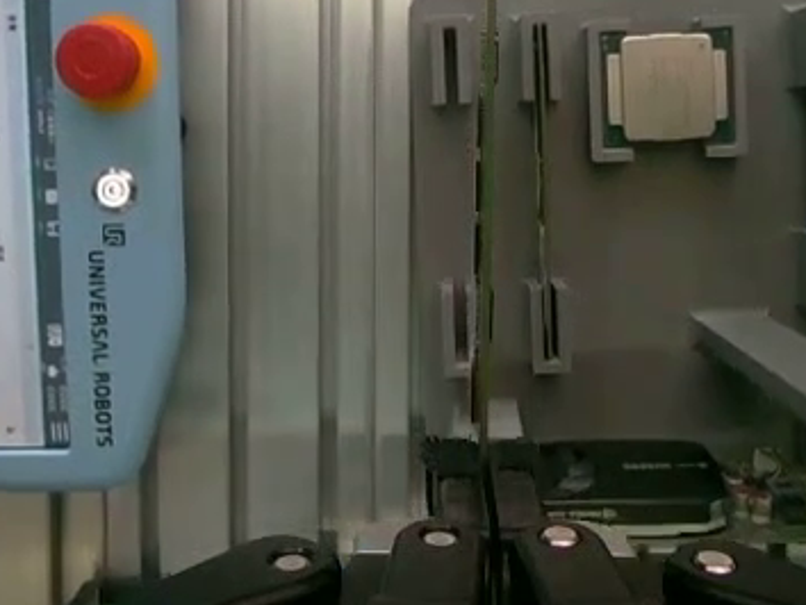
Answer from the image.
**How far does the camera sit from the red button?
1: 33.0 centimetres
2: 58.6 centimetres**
1

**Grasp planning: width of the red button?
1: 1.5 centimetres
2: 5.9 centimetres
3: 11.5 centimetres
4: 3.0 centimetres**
4

